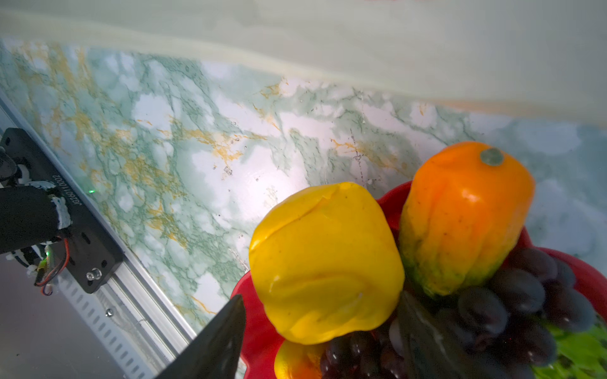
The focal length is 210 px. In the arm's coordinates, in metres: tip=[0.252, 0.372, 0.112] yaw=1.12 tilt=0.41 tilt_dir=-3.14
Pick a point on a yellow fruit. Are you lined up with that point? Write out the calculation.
Yellow fruit: pixel (327, 273)
Spot straight below the gripper: (317, 304)
Offset right in the image: about 0.006 m
Offset up in the image: about 0.018 m
Image right, in the arm's axes = (cos(yaw), sin(yaw)) = (cos(1.12), sin(1.12)) = (0.436, 0.900)
Image up, in the arm's axes = (-sin(yaw), cos(yaw)) = (-0.900, 0.436)
Move = offset right * image right + offset up * image up = 0.006 * (0.436, 0.900) + 0.018 * (-0.900, 0.436) = (-0.014, 0.013) m
Target = tip + move = (0.252, 0.372) + (-0.014, 0.013) = (0.238, 0.385) m
Distance to move = sqrt((-0.014)^2 + 0.013^2) = 0.019 m
Lined up (within 0.02 m)? 0.019 < 0.02, so yes
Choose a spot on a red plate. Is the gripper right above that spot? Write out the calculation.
Red plate: pixel (262, 341)
Spot straight below the gripper: (317, 304)
Offset right in the image: about -0.060 m
Offset up in the image: about -0.080 m
Image right, in the arm's axes = (cos(yaw), sin(yaw)) = (cos(1.12), sin(1.12)) = (0.436, 0.900)
Image up, in the arm's axes = (-sin(yaw), cos(yaw)) = (-0.900, 0.436)
Move = offset right * image right + offset up * image up = -0.060 * (0.436, 0.900) + (-0.080) * (-0.900, 0.436) = (0.046, -0.089) m
Target = tip + move = (0.252, 0.372) + (0.046, -0.089) = (0.298, 0.283) m
Distance to move = sqrt(0.046^2 + (-0.089)^2) = 0.100 m
Lined up (within 0.02 m)? 0.100 >= 0.02, so no
